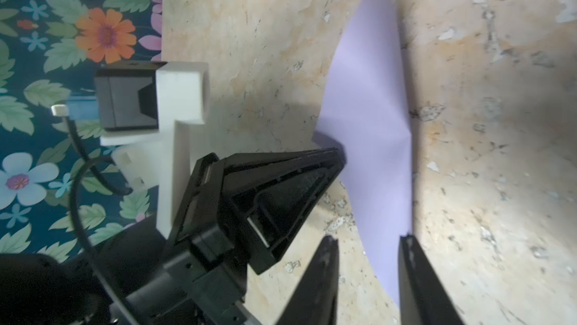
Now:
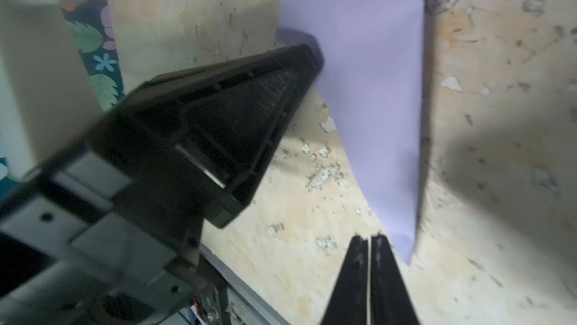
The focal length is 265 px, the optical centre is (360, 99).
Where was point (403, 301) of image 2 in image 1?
on the gripper
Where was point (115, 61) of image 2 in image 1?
hidden
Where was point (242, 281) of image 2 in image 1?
[251, 314]
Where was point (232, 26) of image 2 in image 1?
[277, 98]
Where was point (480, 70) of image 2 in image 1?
[450, 160]
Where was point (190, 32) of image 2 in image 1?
[238, 94]
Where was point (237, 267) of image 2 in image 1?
[249, 302]
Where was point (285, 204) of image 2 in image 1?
[304, 244]
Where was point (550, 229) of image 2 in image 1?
[492, 270]
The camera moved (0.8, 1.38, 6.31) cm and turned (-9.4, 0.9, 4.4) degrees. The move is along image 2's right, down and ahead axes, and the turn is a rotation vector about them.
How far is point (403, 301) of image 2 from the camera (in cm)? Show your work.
Match in image 1: it moves with the camera, so can't triangulate
Estimated depth ≈ 6.5 cm
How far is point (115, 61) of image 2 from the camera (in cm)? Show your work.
Match in image 1: hidden, so can't triangulate
Estimated depth ≈ 52.8 cm
